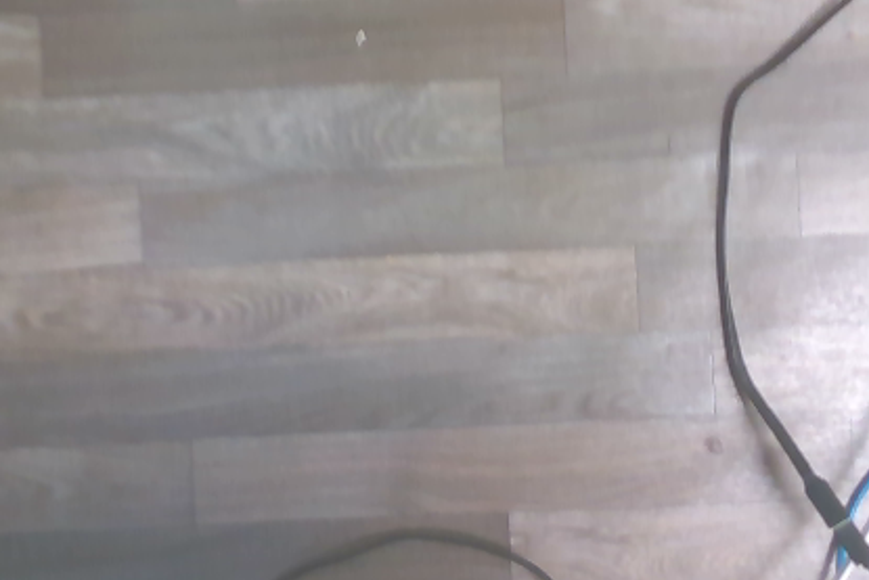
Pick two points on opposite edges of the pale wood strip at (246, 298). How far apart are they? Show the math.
True size ≈ 5.9 cm
Edges: (245, 269), (249, 346)
Size in pixels = √((249 − 245)² + (346 − 269)²) = 77 px
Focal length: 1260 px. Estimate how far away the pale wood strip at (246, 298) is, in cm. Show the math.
Depth = focal length × true size ÷ size in pixels = 1260 × 5.9 ÷ 77 = 96.5 cm
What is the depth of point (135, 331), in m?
0.973
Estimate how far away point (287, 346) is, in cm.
96.9
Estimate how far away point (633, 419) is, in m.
0.964
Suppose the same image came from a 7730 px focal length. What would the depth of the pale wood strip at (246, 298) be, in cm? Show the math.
Depth = focal length × true size ÷ size in pixels = 7730 × 5.9 ÷ 77 = 592.3 cm
